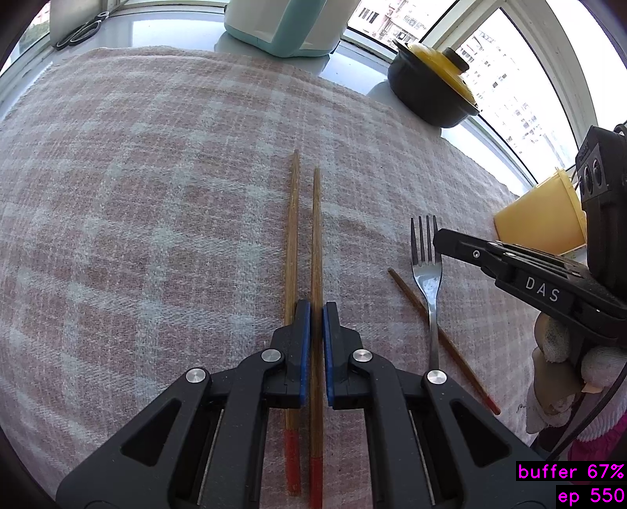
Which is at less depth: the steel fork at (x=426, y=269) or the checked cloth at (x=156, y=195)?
the checked cloth
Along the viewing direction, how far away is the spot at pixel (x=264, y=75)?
approximately 7.6 in
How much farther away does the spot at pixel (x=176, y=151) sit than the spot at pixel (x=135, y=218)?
approximately 0.9 in
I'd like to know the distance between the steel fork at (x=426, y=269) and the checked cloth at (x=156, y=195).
approximately 7.5 in
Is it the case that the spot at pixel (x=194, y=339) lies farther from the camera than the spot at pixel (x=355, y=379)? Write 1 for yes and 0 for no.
1
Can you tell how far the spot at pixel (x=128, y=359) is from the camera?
approximately 3.2 in
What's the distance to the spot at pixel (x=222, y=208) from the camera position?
approximately 5.1 in
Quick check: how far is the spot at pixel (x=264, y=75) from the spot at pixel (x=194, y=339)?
approximately 9.2 in
